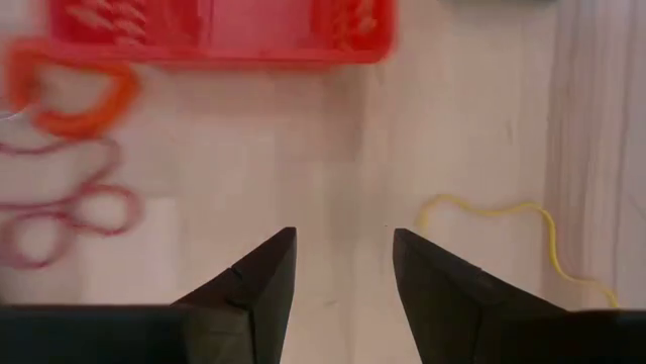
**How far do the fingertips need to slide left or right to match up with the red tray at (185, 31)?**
left 7 cm

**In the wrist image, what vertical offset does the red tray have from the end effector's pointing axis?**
up 7 cm

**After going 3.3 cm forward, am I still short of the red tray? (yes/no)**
yes

